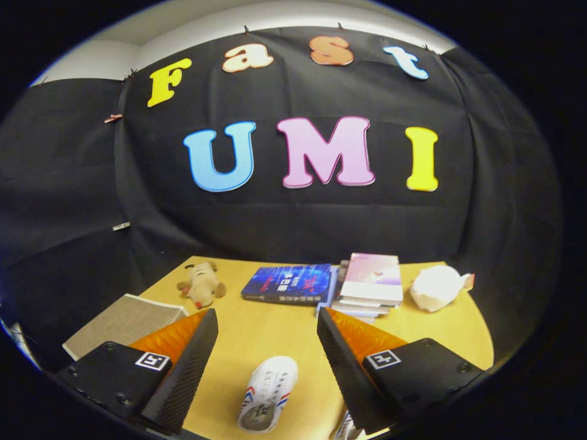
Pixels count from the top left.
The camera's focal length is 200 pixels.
Prompt: Estimate depth: the dark blue glossy book @ (288, 284). Tell me briefly.
Response: Roughly 591 millimeters from the viewpoint.

Prompt: Please verify whether the lens is less than 120 millimeters from point (230, 375). Return a boolean.
Response: false

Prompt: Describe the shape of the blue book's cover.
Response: Rectangular

Prompt: Which one is closer to the lens, point (293, 304) or point (272, 76), in this image? Tell me briefly.
Response: Should be point (293, 304).

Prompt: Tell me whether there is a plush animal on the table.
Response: Yes, a brown plush animal is lying on the table.

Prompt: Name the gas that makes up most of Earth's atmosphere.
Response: Nitrogen

Prompt: depth of the spot @ (203, 284)
Tell me briefly.
Response: The camera is 590 millimeters from the spot @ (203, 284).

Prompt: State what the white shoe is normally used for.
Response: Wearing on a foot

